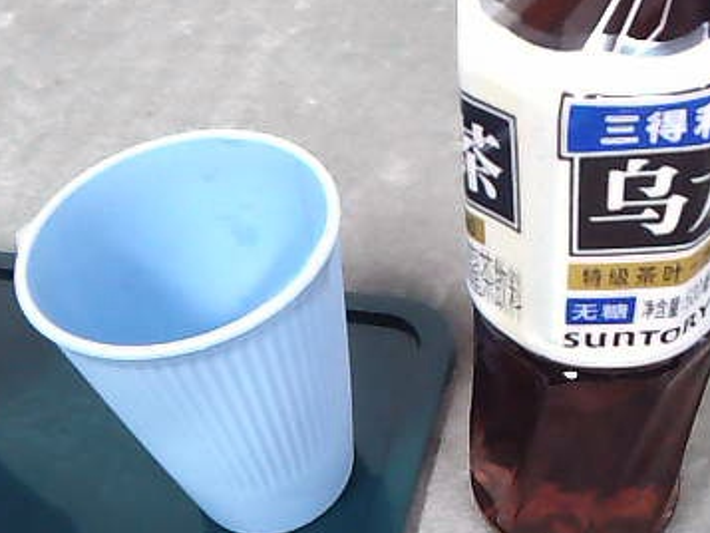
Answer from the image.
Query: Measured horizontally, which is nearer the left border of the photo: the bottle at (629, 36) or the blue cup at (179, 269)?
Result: The blue cup.
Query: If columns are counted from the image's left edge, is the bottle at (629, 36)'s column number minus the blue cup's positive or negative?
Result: Positive.
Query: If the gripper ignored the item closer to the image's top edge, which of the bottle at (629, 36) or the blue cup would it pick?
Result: The blue cup.
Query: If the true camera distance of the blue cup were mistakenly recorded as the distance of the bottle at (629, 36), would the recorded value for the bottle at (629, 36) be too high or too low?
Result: Too high.
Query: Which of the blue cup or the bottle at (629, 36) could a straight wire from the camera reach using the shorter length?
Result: The bottle.
